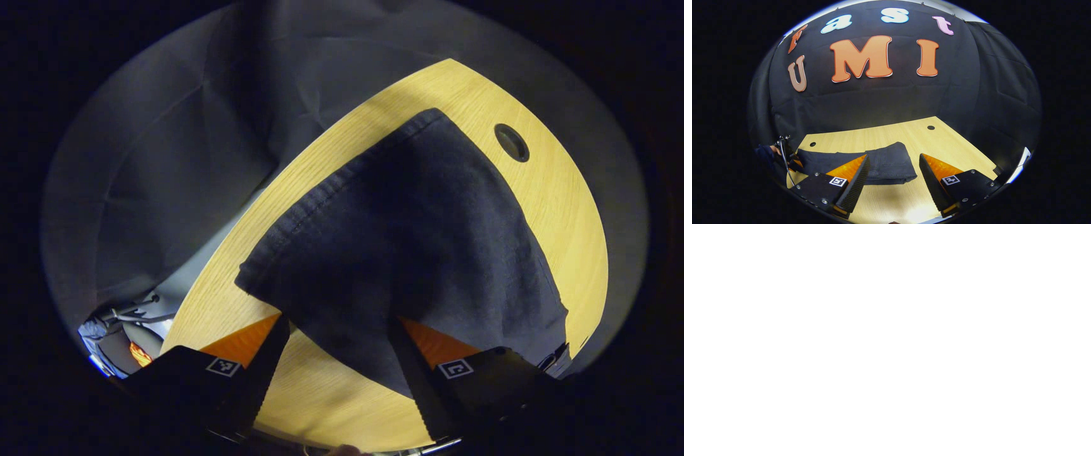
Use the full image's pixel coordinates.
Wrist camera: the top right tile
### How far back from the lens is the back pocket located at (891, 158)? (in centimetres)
Somewhere near 38.6 centimetres.

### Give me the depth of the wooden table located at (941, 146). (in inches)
17.6 inches.

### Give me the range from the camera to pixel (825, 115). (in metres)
The depth is 0.573 metres.

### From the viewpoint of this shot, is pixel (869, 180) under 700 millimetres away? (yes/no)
Yes

